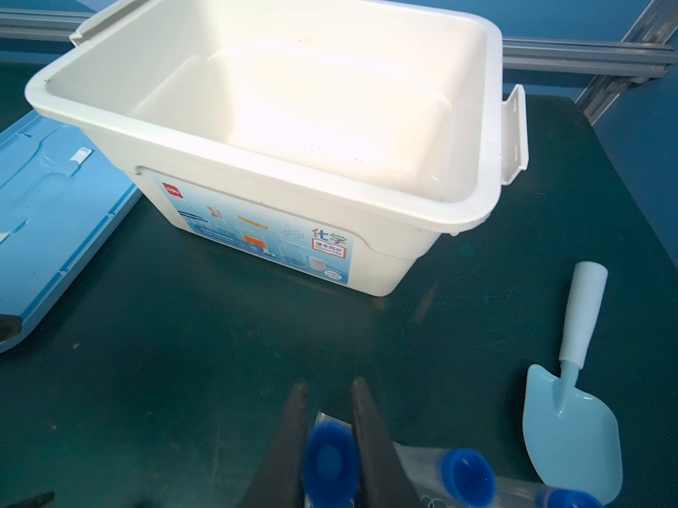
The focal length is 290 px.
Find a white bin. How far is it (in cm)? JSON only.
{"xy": [313, 129], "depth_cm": 39.7}
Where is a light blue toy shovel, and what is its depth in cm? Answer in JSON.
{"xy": [568, 422], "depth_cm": 24.2}
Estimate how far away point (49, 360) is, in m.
0.27
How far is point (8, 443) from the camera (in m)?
0.24
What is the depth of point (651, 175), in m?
0.39
